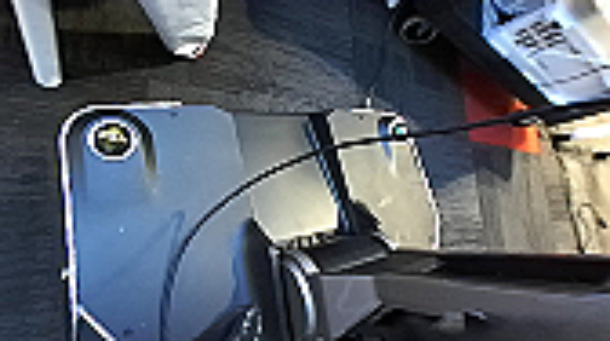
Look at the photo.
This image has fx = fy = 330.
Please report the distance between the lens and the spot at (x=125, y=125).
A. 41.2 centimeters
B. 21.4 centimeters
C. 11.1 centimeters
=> A.
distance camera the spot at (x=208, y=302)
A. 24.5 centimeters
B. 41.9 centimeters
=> B.
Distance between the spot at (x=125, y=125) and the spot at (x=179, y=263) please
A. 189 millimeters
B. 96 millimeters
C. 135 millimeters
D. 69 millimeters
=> A.
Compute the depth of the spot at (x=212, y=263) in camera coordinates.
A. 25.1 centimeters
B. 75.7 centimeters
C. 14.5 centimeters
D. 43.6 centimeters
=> D.
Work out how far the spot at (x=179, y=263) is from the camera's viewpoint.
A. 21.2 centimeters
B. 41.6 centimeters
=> B.
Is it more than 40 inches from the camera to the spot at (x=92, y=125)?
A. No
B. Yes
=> A.
